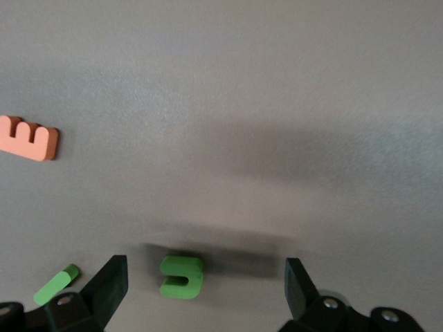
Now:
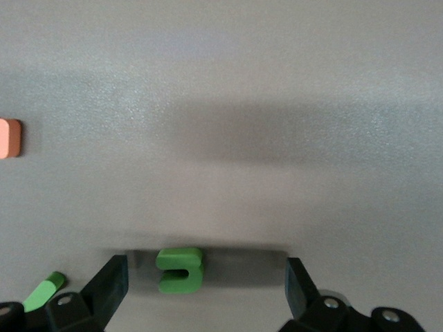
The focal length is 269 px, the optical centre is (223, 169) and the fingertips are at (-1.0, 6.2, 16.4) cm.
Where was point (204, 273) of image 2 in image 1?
[203, 281]
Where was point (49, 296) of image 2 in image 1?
[59, 289]
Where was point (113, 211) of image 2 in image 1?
[128, 216]
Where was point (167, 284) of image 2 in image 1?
[168, 289]
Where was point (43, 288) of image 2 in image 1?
[59, 277]
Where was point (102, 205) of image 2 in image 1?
[119, 210]
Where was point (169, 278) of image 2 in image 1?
[171, 283]
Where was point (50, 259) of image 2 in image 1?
[68, 252]
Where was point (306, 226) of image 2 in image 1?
[308, 239]
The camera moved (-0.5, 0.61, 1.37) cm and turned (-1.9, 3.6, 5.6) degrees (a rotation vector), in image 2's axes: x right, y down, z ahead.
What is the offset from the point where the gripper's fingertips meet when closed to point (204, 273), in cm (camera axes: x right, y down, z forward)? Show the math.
In image 1: (203, 281)
Lens distortion: small
Without the rotation = (203, 281) rotated by (1.9, -3.6, -5.6) degrees = (197, 273)
Disparity in x = 197 - 204 = -7 px, too small to triangulate
Estimated depth ≈ 15.2 cm
Right of the camera = (x - centre x) * depth / focal length = (204 - 223) * 15.2 / 269 = -1.1 cm
Down from the camera = (y - centre y) * depth / focal length = (273 - 169) * 15.2 / 269 = 5.9 cm
Offset = (right, down, depth) - fingertips = (-1.1, 5.9, 15.2) - (-1.0, 6.2, 16.4) = (-0.1, -0.3, -1.2) cm
Between the fingers? yes
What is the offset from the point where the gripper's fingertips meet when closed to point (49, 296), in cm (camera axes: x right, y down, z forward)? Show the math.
In image 1: (59, 289)
Lens distortion: small
Without the rotation = (59, 289) rotated by (1.9, -3.6, -5.6) degrees = (50, 300)
Disparity in y = 300 - 296 = 4 px, too small to triangulate
Estimated depth ≈ 14.7 cm
Right of the camera = (x - centre x) * depth / focal length = (49 - 223) * 14.7 / 269 = -9.5 cm
Down from the camera = (y - centre y) * depth / focal length = (296 - 169) * 14.7 / 269 = 6.9 cm
Offset = (right, down, depth) - fingertips = (-9.5, 6.9, 14.7) - (-1.0, 6.2, 16.4) = (-8.5, 0.7, -1.7) cm
Between the fingers? no
